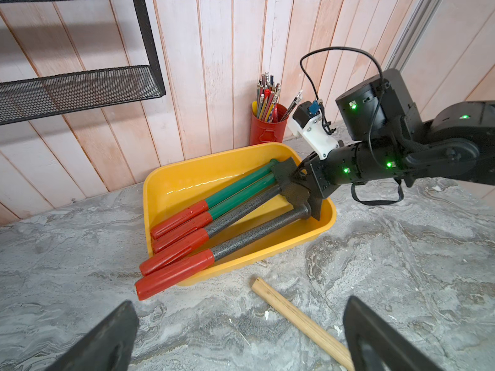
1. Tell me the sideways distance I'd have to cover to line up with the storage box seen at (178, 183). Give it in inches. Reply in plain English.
The arm's lateral step to align the jaws with the storage box seen at (178, 183) is 5.6 in left.
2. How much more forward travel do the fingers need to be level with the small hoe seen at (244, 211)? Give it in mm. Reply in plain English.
Ignoring sideways offset, the small hoe seen at (244, 211) is ahead of the fingertips along the gripper's pointing direction by 279 mm.
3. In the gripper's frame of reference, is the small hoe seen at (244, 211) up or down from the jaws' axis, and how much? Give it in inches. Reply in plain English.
The gripper's vertical error to the small hoe seen at (244, 211), expressed in its own frame, is 5.3 in down.
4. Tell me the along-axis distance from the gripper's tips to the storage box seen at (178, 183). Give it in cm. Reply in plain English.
Along the gripper's pointing direction, the storage box seen at (178, 183) lies ahead of the fingertips by 37.6 cm.
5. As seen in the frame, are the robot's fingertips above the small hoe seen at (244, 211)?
No.
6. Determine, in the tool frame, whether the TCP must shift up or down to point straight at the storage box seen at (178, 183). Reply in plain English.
For pointing at the storage box seen at (178, 183), the required vertical shift in the tool frame is down.
